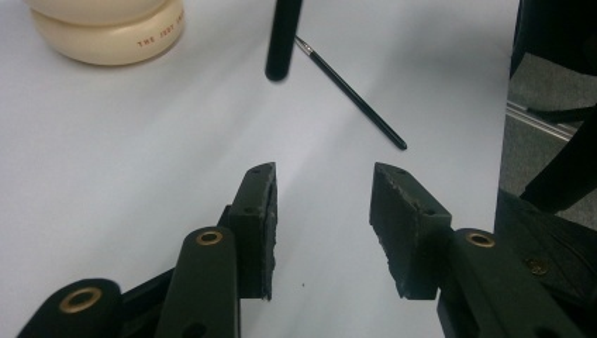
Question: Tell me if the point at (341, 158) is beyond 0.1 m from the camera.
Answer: Yep.

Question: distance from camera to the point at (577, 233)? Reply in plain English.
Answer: Depth: 0.317 m.

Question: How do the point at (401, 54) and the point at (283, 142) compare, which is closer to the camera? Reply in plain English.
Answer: The closer one is the point at (283, 142).

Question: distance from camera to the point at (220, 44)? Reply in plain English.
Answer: Its depth is about 0.257 m.

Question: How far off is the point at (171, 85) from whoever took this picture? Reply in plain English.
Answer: 0.227 m from the camera.

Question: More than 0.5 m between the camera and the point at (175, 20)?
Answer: Nope.

